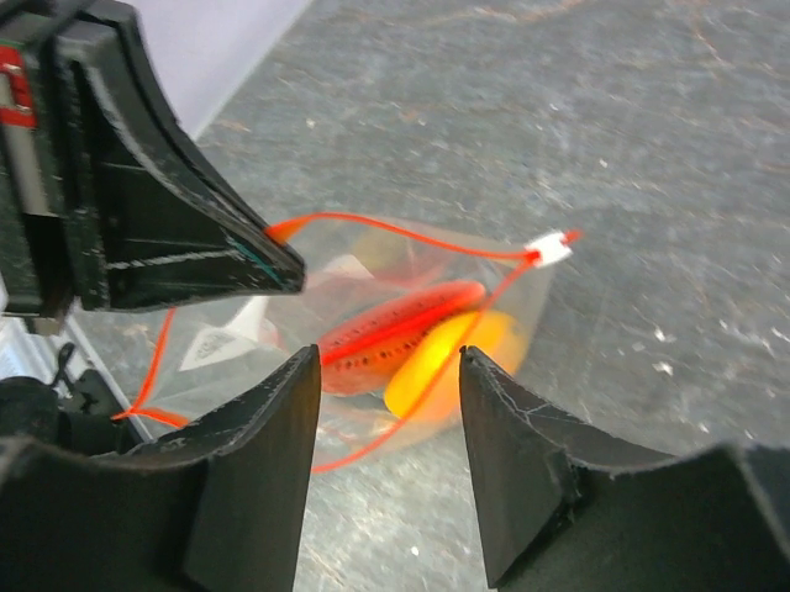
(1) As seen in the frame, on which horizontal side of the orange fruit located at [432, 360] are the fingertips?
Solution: left
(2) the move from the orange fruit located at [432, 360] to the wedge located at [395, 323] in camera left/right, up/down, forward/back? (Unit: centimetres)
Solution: 2.6 left; 2.4 up; 2.6 forward
